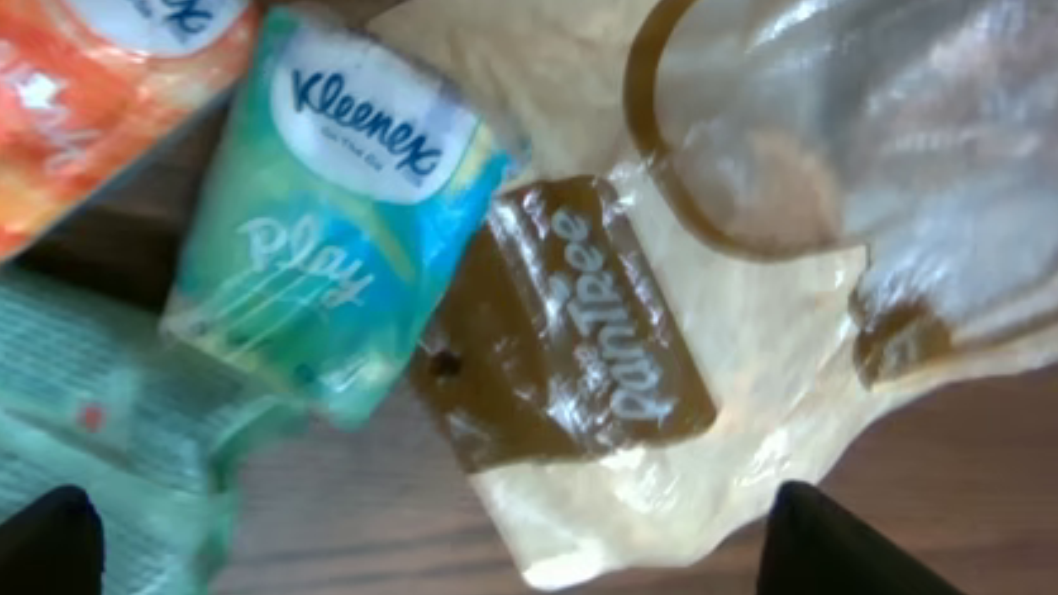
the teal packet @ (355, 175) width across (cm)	5.0
